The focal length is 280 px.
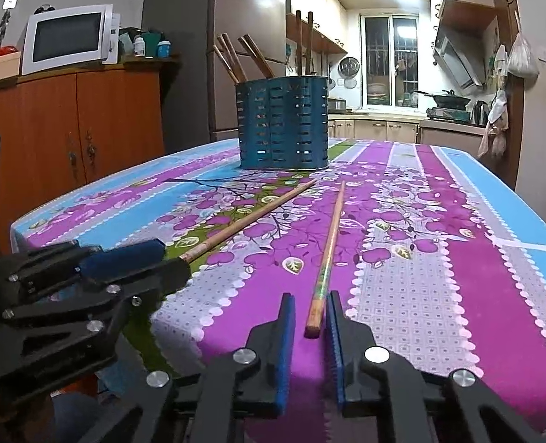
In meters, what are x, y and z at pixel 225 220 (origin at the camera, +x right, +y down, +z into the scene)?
(-0.042, -0.001, 0.249)

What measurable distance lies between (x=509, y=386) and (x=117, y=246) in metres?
0.275

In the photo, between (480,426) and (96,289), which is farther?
(96,289)

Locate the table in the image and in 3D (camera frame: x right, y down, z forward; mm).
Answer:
(539, 252), at (207, 22, 145)

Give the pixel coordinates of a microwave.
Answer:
(68,37)

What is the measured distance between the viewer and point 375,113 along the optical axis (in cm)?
311.4

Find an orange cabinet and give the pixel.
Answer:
(70,124)

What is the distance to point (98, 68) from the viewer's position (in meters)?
0.790

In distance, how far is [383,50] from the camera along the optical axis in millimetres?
2998

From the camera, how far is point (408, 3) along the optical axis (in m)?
2.365

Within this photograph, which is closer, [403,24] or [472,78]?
[472,78]

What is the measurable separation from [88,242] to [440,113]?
2.354 meters

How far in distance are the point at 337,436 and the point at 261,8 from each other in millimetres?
1537

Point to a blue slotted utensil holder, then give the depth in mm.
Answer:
[282, 122], 389 mm

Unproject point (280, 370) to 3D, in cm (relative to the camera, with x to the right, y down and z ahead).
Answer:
(0.1, 4.1, 7.0)

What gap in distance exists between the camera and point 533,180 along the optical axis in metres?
1.006

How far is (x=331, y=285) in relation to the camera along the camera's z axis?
0.486ft

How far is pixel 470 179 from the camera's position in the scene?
0.343 meters

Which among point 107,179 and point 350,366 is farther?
point 107,179

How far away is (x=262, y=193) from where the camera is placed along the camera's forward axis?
0.312 m

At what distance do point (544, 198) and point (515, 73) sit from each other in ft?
2.316
